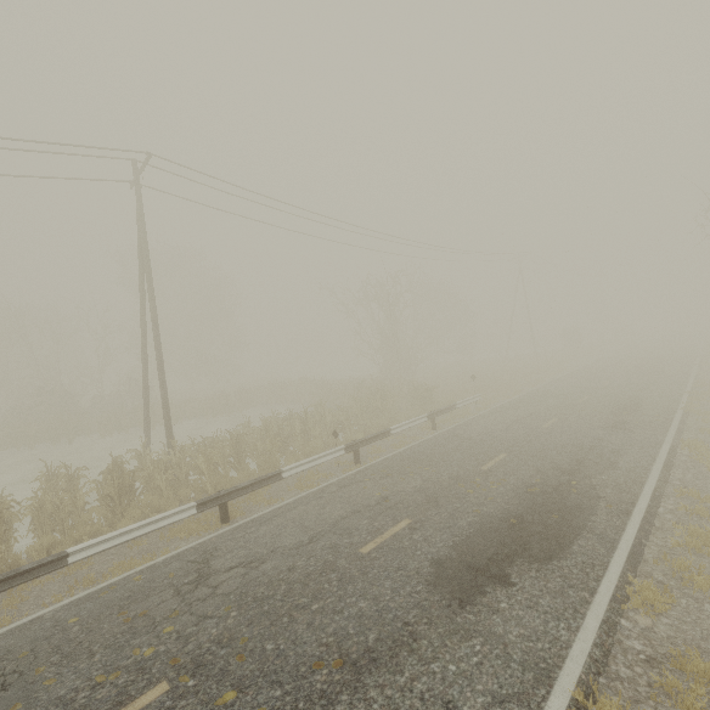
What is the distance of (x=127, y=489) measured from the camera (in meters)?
11.1

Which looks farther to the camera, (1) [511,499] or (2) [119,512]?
(2) [119,512]

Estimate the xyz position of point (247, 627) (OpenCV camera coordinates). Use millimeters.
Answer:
(-1562, 3967, 5636)

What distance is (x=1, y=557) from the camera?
8.48 meters

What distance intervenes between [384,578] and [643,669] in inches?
135

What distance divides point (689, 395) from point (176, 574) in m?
21.6

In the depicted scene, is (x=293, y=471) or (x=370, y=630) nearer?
(x=370, y=630)

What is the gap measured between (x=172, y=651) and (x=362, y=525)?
4108 mm

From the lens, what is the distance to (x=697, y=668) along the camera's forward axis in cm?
458

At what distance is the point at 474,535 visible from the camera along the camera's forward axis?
7575 millimetres

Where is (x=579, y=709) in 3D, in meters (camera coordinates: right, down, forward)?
(2.38, 3.77, 4.20)

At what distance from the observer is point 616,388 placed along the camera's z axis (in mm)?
20846

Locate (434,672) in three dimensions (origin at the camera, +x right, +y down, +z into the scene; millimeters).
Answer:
(941, 3780, 4659)

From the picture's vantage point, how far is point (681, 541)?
701cm

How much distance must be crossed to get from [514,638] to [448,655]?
36.6 inches

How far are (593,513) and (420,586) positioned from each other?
4.31 metres

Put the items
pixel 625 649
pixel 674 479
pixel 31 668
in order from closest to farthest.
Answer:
1. pixel 625 649
2. pixel 31 668
3. pixel 674 479

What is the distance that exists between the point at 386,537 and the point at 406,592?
5.60ft

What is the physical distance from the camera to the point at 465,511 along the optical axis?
8.61 m

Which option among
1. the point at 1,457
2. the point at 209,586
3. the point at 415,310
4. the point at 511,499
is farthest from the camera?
the point at 415,310

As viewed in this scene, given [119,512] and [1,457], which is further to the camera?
[1,457]

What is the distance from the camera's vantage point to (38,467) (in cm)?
2013

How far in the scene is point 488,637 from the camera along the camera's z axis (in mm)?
5123
